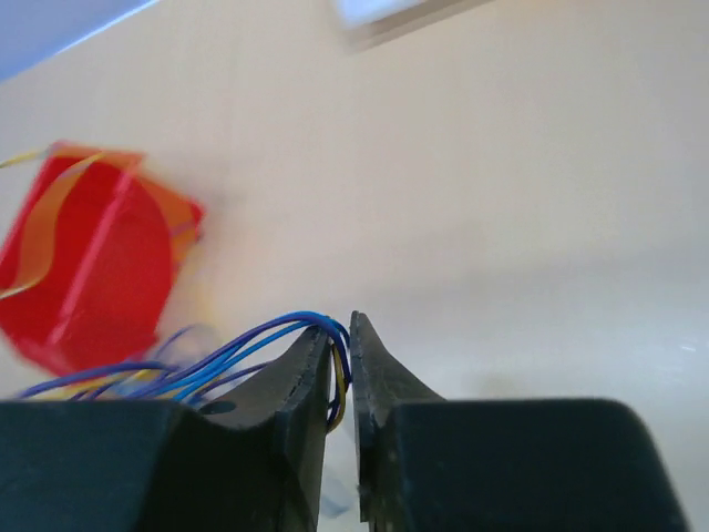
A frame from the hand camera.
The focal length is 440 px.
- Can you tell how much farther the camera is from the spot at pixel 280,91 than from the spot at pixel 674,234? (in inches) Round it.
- The front-to-back separation from the spot at pixel 674,234 back to the spot at pixel 280,91 is 6 inches.
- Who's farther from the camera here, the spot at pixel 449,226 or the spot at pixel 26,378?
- Of the spot at pixel 449,226 and the spot at pixel 26,378, the more remote from the camera is the spot at pixel 26,378.
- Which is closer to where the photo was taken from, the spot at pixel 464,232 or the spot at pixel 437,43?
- Looking at the spot at pixel 464,232 and the spot at pixel 437,43, the camera sits closer to the spot at pixel 464,232.
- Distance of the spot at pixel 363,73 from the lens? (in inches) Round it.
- The distance between the lens and the spot at pixel 363,73 is 14 inches.
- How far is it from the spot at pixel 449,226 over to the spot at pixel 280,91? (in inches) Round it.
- The distance of the spot at pixel 449,226 from the spot at pixel 280,91 is about 8 inches.
